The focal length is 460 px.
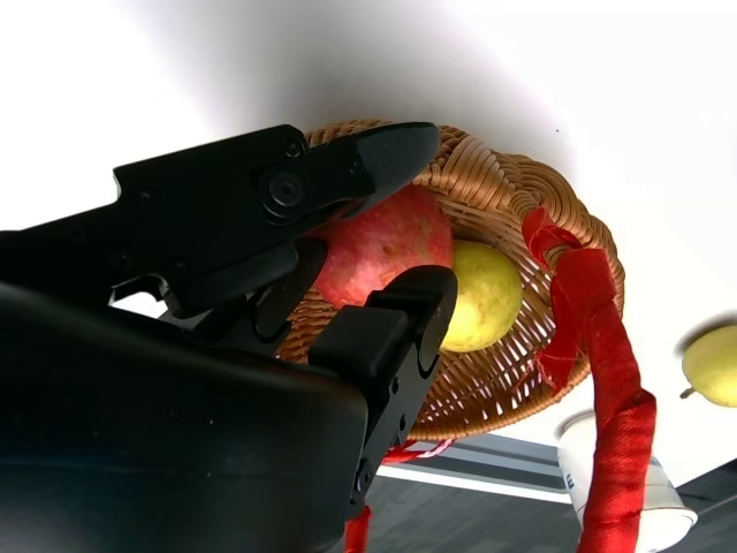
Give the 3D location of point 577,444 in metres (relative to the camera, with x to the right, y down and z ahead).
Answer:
(0.211, 0.169, 0.463)

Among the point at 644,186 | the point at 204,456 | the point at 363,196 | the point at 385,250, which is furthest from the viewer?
the point at 644,186

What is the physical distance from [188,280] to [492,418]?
265 mm

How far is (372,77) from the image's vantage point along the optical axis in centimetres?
22.3

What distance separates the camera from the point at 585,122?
0.821 feet

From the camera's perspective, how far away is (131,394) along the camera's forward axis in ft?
0.201

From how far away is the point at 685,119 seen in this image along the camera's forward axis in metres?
0.257

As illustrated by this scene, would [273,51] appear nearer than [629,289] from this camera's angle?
Yes

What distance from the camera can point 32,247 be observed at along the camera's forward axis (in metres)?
0.065

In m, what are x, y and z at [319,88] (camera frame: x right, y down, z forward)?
(-0.026, -0.095, 0.223)

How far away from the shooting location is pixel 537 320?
0.280 metres

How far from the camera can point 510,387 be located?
0.971 ft

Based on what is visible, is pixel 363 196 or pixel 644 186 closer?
pixel 363 196

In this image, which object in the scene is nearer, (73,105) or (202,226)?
(202,226)

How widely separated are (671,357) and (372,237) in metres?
0.352

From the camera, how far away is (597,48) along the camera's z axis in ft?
0.743

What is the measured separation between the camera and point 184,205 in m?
0.078

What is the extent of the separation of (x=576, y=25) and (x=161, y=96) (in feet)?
0.668

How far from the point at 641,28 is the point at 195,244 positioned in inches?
9.95

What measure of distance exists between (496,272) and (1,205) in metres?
0.266

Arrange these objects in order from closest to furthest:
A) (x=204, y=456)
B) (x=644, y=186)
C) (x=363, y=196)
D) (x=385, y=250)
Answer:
(x=204, y=456)
(x=363, y=196)
(x=385, y=250)
(x=644, y=186)

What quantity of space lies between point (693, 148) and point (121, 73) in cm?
31.5

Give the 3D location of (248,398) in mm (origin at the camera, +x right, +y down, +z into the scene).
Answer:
(-20, 19, 73)
